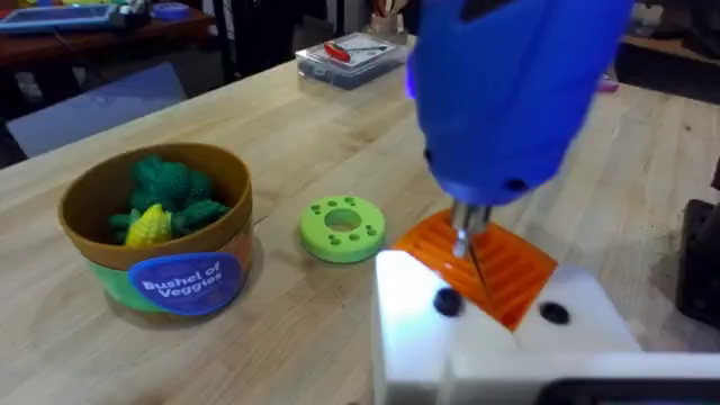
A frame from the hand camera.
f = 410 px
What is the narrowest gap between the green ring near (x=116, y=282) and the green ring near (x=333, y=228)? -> approximately 133 millimeters
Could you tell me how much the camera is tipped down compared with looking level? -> approximately 37°
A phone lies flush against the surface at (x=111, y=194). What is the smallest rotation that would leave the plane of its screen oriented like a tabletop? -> approximately 77°
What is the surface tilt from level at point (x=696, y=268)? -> approximately 13°
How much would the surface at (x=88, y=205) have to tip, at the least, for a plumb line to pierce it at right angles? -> approximately 79°
